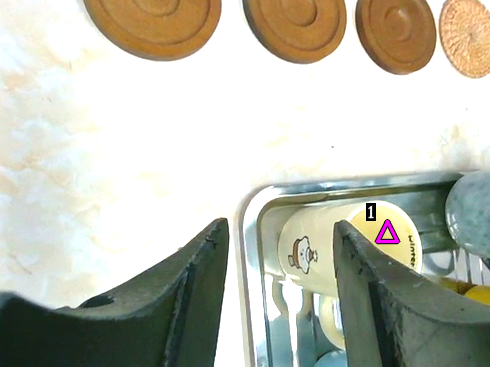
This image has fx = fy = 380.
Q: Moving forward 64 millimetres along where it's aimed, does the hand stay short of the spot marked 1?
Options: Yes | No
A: Yes
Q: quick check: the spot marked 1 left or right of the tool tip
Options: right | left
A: right
